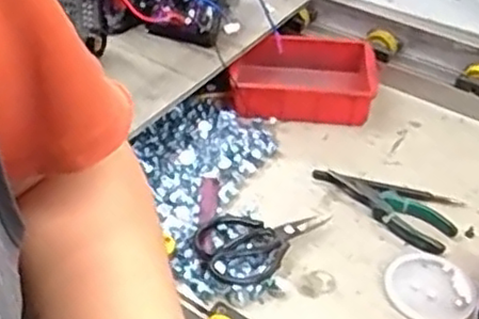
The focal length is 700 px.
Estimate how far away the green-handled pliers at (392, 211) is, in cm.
83.9
